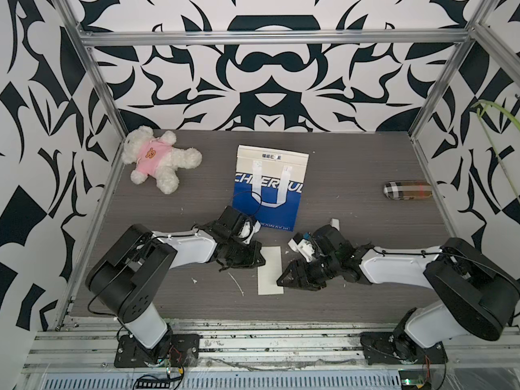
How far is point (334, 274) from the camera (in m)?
0.750
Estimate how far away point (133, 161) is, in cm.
109.7
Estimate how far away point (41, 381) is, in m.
0.711
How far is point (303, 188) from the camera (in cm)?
85.6
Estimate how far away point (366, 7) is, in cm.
89.4
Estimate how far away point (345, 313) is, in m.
0.815
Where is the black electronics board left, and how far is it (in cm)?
(145, 383), 73.6 cm
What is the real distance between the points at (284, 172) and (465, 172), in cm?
60.7
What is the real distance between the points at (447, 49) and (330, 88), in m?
0.388
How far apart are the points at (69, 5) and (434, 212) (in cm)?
129.8
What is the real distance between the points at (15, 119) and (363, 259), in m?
0.846
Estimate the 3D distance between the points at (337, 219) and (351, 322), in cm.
29.1
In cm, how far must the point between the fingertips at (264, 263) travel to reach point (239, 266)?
9.9
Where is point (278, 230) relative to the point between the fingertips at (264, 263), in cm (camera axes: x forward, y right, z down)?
4.1, 4.3, -8.7
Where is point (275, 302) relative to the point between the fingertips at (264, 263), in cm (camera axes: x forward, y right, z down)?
-5.9, 2.8, 8.6
